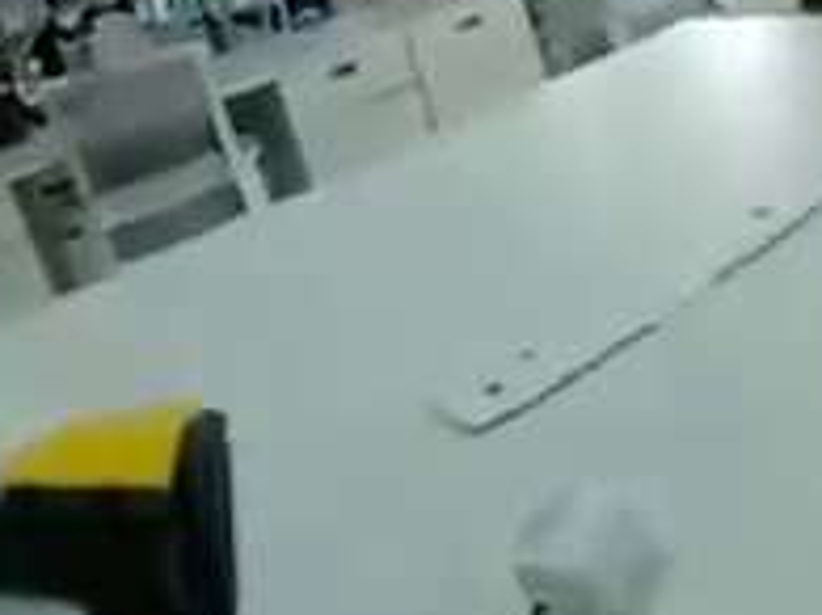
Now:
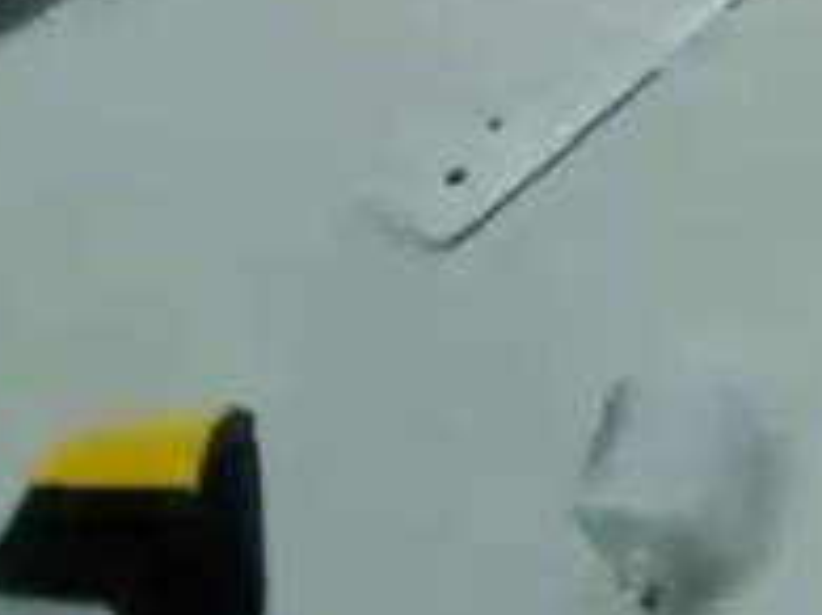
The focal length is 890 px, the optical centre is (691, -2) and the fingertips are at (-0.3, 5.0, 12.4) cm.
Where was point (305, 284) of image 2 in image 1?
[370, 449]
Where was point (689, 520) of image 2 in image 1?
[583, 578]
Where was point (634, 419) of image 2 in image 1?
[565, 517]
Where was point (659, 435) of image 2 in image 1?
[576, 525]
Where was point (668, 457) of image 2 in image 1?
[577, 539]
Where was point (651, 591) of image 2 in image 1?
out of view
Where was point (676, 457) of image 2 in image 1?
[582, 539]
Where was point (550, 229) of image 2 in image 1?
[552, 423]
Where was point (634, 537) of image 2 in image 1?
[543, 585]
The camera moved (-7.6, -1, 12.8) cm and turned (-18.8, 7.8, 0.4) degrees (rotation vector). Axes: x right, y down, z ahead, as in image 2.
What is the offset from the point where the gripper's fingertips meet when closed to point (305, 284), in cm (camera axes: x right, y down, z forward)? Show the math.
Match in image 1: (370, 449)
Lens distortion: too large to triangulate
Depth ≈ 31.1 cm
Right of the camera ≈ -15.0 cm
Down from the camera ≈ 11.2 cm
From the fingertips = (right, down, depth) - fingertips = (-15.0, 11.2, 31.1) - (-0.3, 5.0, 12.4) = (-14.7, 6.2, 18.7) cm
Between the fingers? no
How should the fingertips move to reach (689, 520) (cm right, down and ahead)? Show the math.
Match in image 1: (583, 578)
Lens distortion: too large to triangulate
Depth ≈ 17.7 cm
Right of the camera ≈ 0.0 cm
Down from the camera ≈ 11.9 cm
From the fingertips = (right, down, depth) - fingertips = (0.0, 11.9, 17.7) - (-0.3, 5.0, 12.4) = (0.3, 6.9, 5.3) cm
Between the fingers? no
